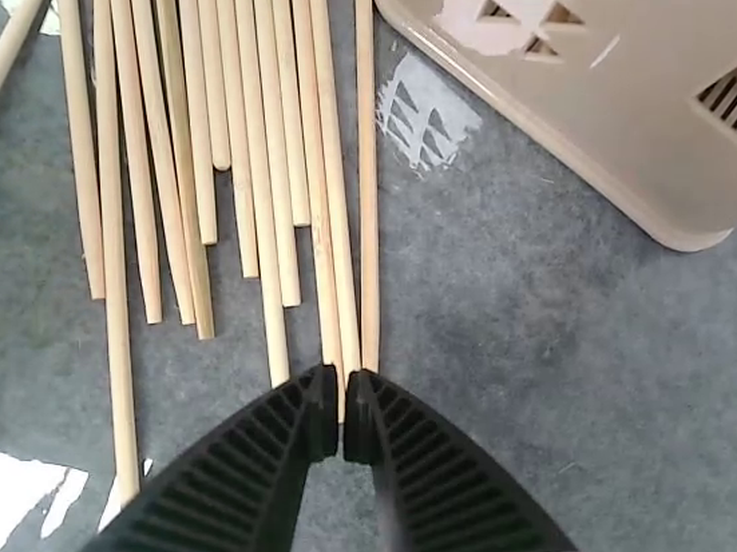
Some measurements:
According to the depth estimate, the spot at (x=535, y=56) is 16.8 cm from the camera.
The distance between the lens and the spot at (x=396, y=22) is 19.6 cm.
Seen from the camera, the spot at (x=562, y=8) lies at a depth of 14.7 cm.
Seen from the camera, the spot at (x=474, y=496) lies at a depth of 9.3 cm.
